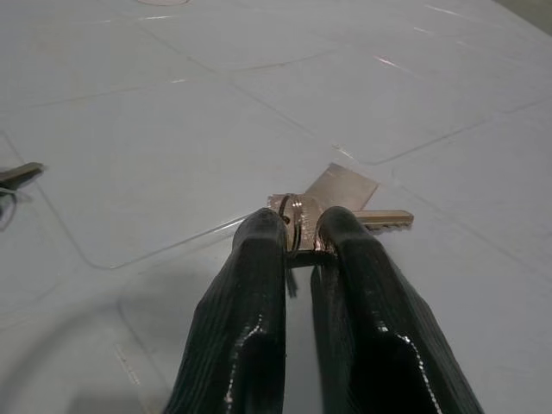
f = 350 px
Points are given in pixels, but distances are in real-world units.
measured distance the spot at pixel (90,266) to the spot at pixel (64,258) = 0.9 centimetres
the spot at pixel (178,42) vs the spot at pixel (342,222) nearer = The spot at pixel (342,222)
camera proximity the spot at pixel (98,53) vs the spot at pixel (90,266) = The spot at pixel (90,266)
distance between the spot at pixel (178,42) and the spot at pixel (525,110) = 23.5 centimetres
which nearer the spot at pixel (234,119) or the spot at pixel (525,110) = The spot at pixel (234,119)
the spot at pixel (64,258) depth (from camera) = 10.8 centimetres
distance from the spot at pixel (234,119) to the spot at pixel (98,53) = 11.4 centimetres
